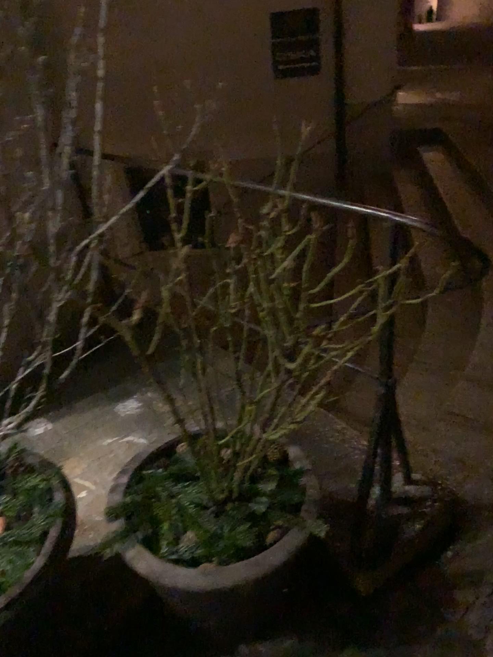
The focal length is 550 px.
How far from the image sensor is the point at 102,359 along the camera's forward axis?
244cm

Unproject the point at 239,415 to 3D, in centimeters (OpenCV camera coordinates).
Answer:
(-1, 20, 117)

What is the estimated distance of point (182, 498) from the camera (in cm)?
126

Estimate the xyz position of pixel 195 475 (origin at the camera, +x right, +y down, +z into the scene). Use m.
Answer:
(-0.12, 0.37, 1.32)

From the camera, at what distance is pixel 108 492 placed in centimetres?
172

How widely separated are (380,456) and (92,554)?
845 mm

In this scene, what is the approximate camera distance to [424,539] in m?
1.57

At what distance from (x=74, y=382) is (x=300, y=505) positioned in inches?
53.1

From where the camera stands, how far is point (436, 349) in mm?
3096

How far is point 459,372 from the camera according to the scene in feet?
8.67

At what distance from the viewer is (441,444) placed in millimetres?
2209

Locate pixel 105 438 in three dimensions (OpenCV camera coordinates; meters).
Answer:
(-0.51, 0.43, 2.00)

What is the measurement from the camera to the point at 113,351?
2484 millimetres

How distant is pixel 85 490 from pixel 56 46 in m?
1.10

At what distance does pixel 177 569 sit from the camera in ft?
3.70

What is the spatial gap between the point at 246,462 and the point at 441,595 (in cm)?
69
